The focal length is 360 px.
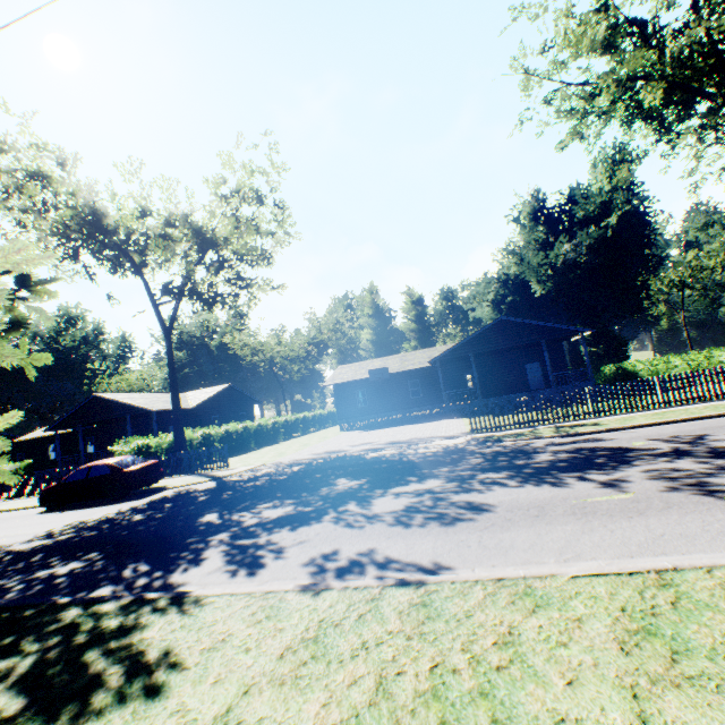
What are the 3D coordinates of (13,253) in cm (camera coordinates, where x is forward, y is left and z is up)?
(250, 241, 75)

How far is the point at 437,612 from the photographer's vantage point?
133 inches

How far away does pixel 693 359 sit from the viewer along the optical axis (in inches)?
838

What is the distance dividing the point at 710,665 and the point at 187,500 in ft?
41.7

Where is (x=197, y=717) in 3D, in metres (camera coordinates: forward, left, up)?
(2.62, 1.19, -2.57)

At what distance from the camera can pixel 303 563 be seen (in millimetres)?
5309

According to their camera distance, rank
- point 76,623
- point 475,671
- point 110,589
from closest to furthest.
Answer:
point 475,671, point 76,623, point 110,589

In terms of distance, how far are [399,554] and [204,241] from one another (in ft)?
74.4

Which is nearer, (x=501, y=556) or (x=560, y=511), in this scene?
(x=501, y=556)

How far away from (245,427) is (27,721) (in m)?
28.9

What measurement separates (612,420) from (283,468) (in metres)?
12.6

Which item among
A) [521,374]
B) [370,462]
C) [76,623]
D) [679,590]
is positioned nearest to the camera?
[679,590]

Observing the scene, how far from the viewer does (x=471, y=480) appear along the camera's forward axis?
27.0ft

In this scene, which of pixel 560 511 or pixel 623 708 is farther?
pixel 560 511

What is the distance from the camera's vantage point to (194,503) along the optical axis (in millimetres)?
11109

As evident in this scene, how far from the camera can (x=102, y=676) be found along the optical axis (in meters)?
3.28

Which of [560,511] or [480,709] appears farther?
[560,511]

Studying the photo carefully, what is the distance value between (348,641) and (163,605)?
2.72m

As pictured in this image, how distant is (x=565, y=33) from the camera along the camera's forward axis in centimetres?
1955

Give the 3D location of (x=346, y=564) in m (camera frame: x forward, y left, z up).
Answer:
(5.02, 0.23, -2.80)

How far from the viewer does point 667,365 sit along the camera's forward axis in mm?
23969

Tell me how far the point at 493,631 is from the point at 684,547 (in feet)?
8.75

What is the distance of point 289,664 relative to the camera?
3020 mm
